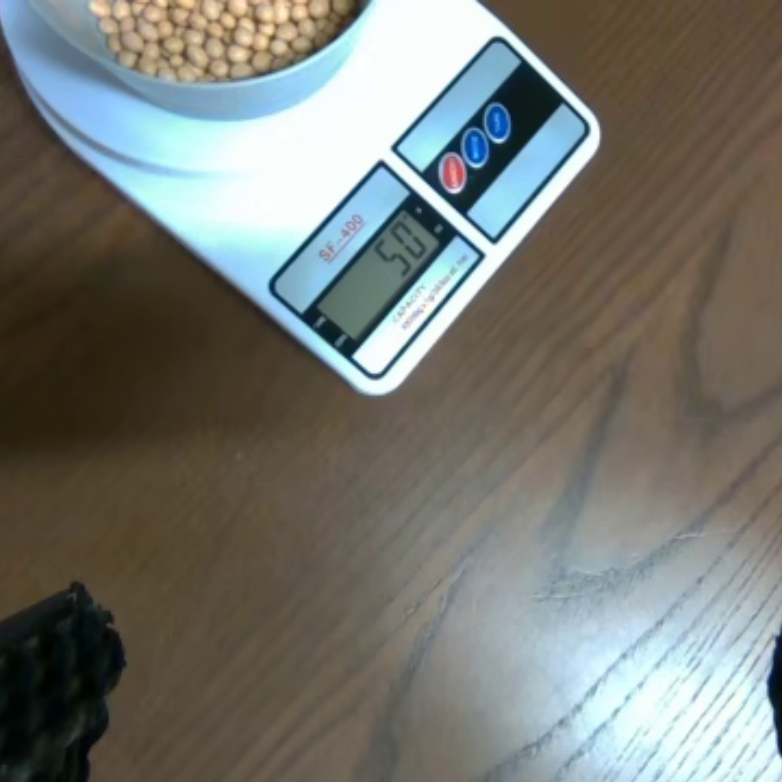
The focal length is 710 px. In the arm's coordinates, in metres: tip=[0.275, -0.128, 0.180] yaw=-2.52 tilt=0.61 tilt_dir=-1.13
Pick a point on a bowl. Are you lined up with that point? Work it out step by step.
Bowl: pixel (244, 98)
Spot straight below the gripper: (386, 543)
Error right in the picture ≈ -0.051 m
Error up in the picture ≈ 0.144 m
Picture right, in the arm's axes = (cos(yaw), sin(yaw)) = (cos(-2.52), sin(-2.52)) = (-0.813, -0.582)
Picture up, in the arm's axes = (-sin(yaw), cos(yaw)) = (0.582, -0.813)
Move = error right × picture right + error up × picture up = -0.051 × (-0.813, -0.582) + 0.144 × (0.582, -0.813) = (0.125, -0.087) m
Target = tip + move = (0.275, -0.128) + (0.125, -0.087) = (0.400, -0.215) m
Length of the move = √(0.125² + (-0.087)²) = 0.152 m
Lined up (within 0.02 m)? 0.152 ≥ 0.02, so no
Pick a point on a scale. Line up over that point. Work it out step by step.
Scale: pixel (355, 203)
Spot straight below the gripper: (386, 543)
Error right in the picture ≈ -0.016 m
Error up in the picture ≈ 0.130 m
Picture right, in the arm's axes = (cos(yaw), sin(yaw)) = (cos(-2.52), sin(-2.52)) = (-0.813, -0.582)
Picture up, in the arm's axes = (-sin(yaw), cos(yaw)) = (0.582, -0.813)
Move = error right × picture right + error up × picture up = -0.016 × (-0.813, -0.582) + 0.130 × (0.582, -0.813) = (0.089, -0.096) m
Target = tip + move = (0.275, -0.128) + (0.089, -0.096) = (0.364, -0.224) m
Length of the move = √(0.089² + (-0.096)²) = 0.131 m
Lined up before the move (within 0.02 m)? 0.131 ≥ 0.02, so no
